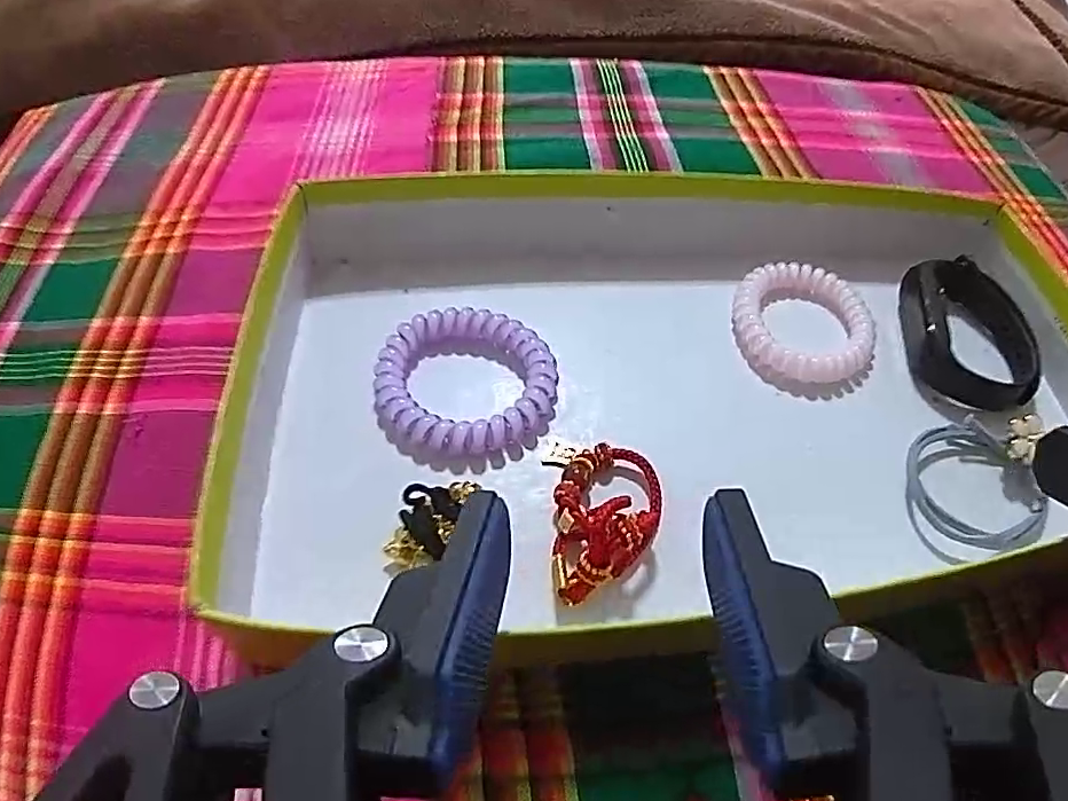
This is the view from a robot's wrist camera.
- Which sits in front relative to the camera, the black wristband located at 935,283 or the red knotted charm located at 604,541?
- The red knotted charm.
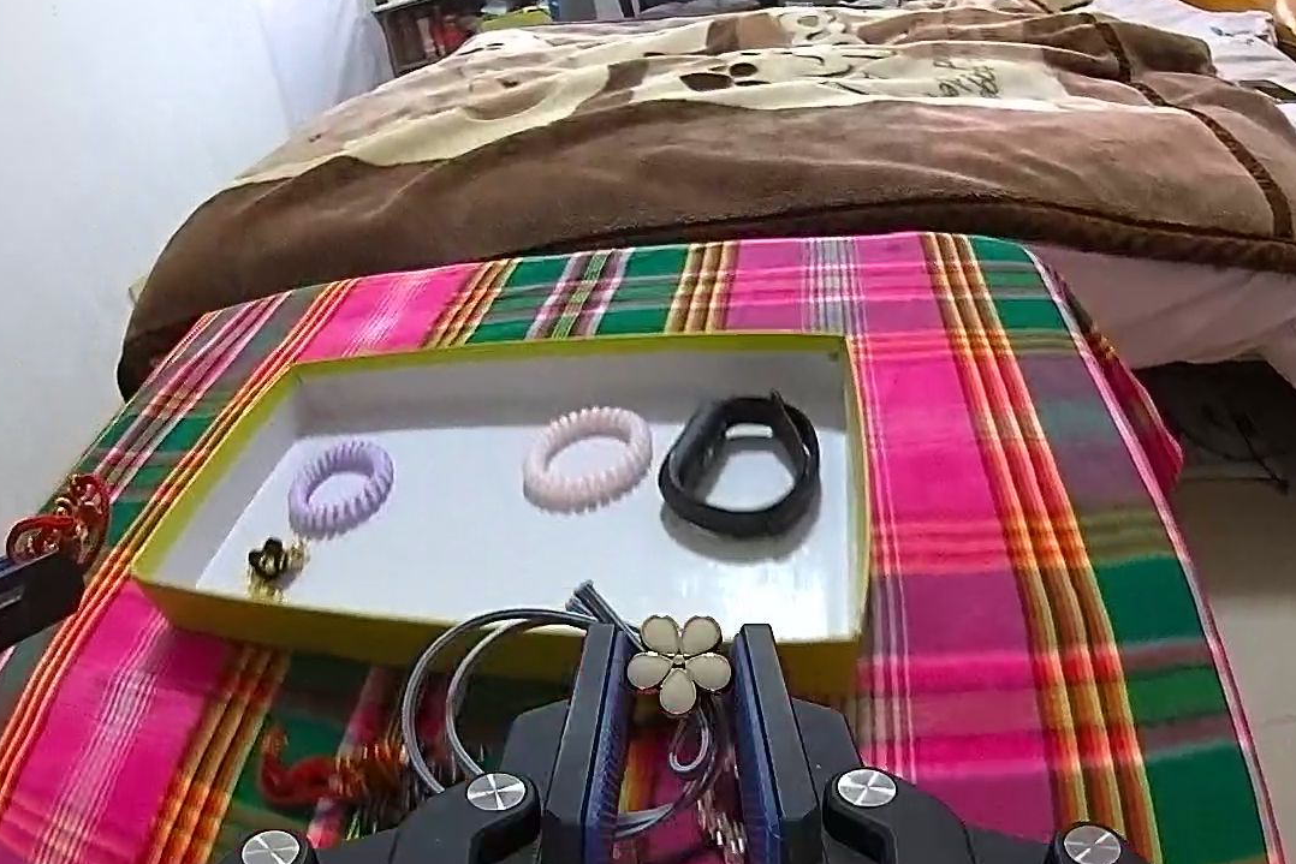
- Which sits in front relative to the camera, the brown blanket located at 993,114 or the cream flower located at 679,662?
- The cream flower.
